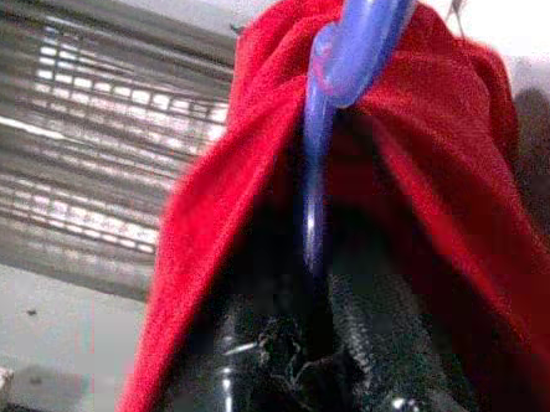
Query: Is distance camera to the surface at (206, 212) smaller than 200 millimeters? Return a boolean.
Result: true
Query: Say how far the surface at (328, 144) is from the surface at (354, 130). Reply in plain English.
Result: It's about 9 millimeters.
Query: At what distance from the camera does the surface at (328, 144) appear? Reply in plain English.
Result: Depth: 77 millimeters.
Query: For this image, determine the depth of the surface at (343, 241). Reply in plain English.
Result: About 76 millimeters.
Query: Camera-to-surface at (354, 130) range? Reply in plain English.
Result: 83 millimeters or so.
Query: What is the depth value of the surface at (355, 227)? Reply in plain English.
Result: 79 millimeters, roughly.
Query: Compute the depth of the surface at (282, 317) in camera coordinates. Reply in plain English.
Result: Around 64 millimeters.
